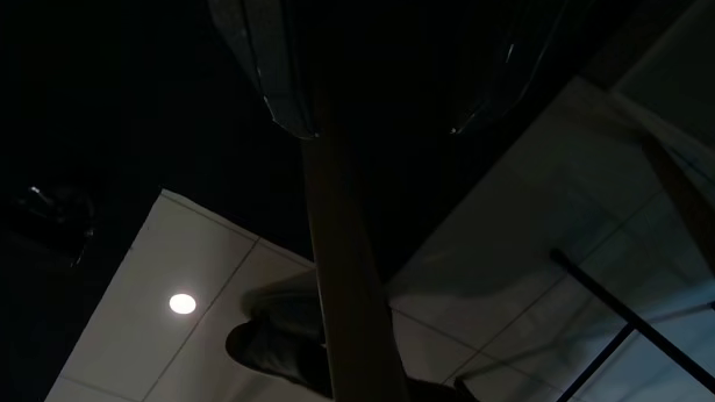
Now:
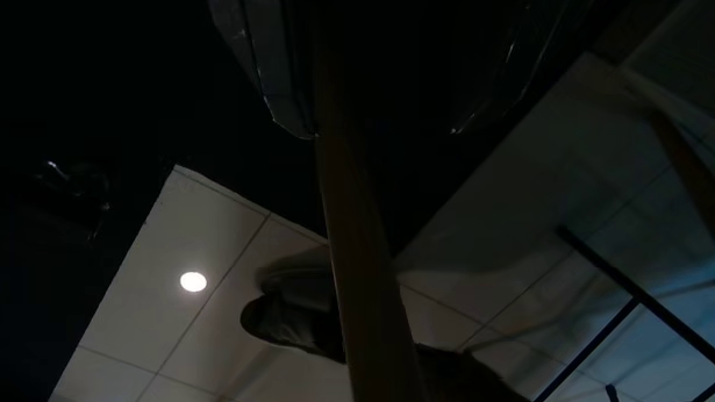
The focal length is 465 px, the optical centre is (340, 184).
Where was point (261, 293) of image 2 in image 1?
[248, 318]
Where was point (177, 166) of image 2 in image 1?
[164, 191]
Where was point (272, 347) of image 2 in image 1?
[258, 376]
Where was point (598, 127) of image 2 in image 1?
[589, 150]
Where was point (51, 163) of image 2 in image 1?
[34, 188]
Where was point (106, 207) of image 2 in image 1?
[90, 233]
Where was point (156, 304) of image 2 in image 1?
[141, 332]
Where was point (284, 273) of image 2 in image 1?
[273, 299]
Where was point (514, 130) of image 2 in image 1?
[505, 154]
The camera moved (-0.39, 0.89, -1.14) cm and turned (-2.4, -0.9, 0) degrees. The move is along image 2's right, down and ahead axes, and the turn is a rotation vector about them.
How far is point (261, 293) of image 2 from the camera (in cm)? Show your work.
Match in image 1: (248, 318)
Lens distortion: small
With the camera's turn undone = (248, 318) rotated by (2.4, 0.9, 0) degrees = (257, 297)
Disparity in x = 257 - 261 = -4 px, too small to triangulate
Depth ≈ 99.1 cm
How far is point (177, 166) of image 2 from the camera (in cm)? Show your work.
Match in image 1: (164, 191)
Lens distortion: small
With the camera's turn undone = (164, 191) rotated by (2.4, 0.9, 0) degrees = (172, 172)
Disparity in y = 172 - 166 = 6 px, too small to triangulate
Depth ≈ 82.7 cm
